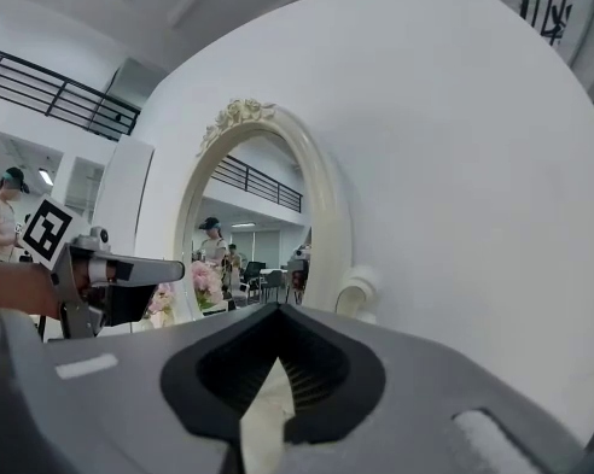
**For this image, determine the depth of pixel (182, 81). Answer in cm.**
92 centimetres

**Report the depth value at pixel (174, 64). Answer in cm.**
211 centimetres

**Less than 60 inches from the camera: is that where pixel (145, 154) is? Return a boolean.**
true

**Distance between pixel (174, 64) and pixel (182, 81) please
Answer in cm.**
283 centimetres

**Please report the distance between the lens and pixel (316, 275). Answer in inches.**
10 inches

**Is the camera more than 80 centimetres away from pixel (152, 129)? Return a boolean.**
true

